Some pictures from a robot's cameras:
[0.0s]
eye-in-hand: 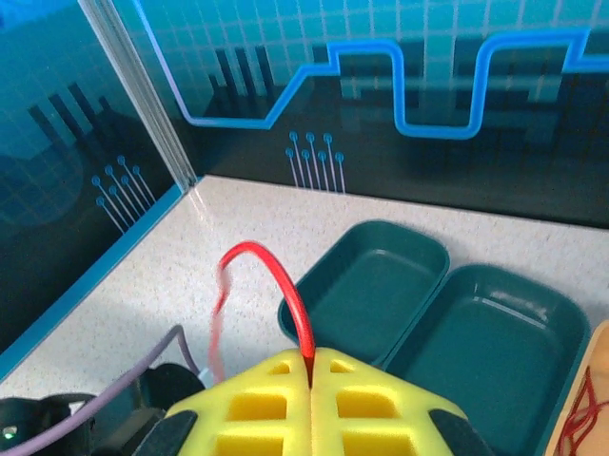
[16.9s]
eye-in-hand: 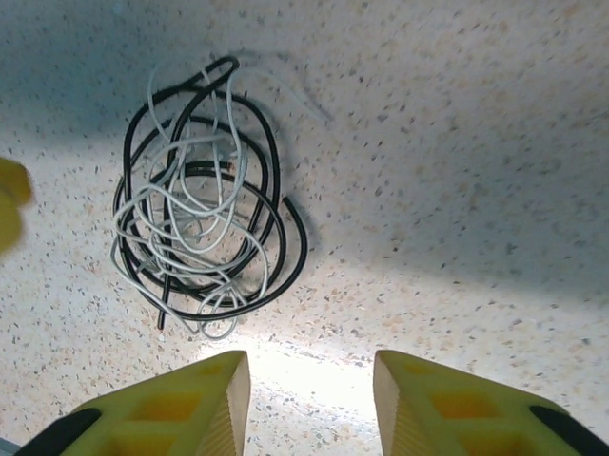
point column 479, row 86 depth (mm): 160
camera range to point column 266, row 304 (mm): 182
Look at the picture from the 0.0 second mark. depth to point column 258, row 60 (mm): 649
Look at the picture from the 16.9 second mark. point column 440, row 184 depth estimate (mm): 165
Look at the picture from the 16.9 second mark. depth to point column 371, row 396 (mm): 175
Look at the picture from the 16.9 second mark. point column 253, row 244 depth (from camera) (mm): 187
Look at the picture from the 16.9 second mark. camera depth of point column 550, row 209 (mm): 153
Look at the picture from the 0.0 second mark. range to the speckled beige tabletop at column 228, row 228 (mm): 762
